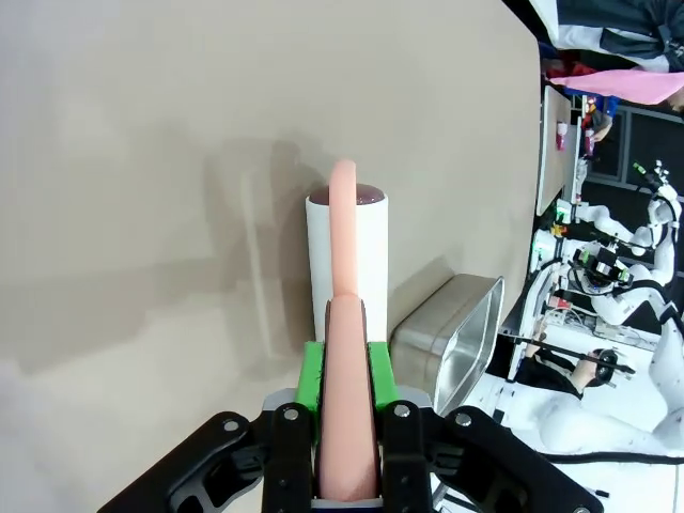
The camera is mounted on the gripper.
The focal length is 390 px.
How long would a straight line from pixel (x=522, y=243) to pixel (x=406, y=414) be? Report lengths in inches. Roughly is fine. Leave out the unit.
30
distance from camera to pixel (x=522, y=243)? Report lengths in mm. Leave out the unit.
762
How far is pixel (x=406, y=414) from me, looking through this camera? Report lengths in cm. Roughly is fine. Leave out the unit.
10
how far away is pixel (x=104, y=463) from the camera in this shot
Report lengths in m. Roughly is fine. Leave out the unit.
0.14
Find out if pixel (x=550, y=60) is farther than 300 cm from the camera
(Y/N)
N
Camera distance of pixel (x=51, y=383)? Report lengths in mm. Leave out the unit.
118
